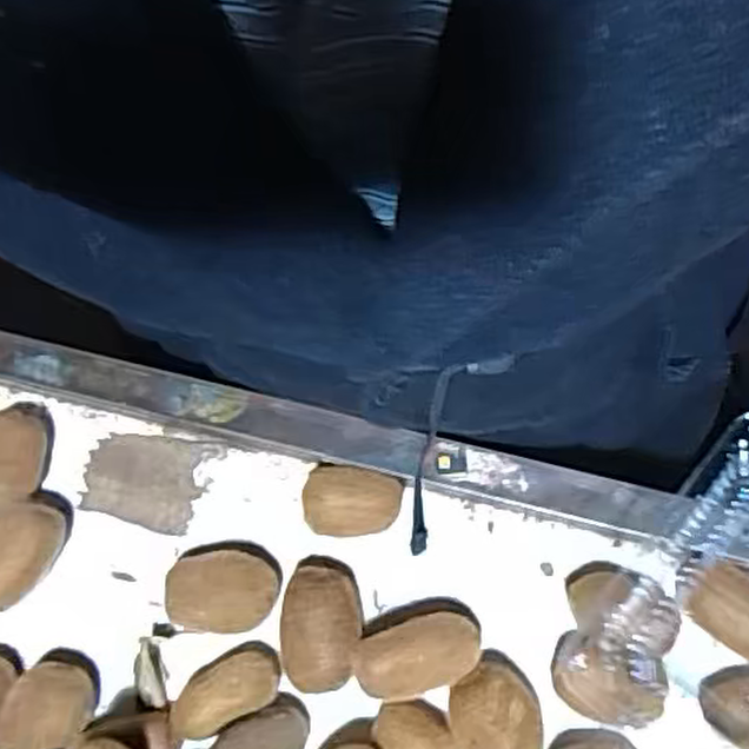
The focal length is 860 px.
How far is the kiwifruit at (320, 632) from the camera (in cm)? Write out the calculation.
Opposite edges: (329, 557), (311, 693)
Real size ≈ 8.0 cm
Size in pixels = √((329 − 311)² + (693 − 557)²) = 137 px
Distance from the camera = focal length × real size / size in pixels = 860 × 8.0 / 137 = 50.2 cm
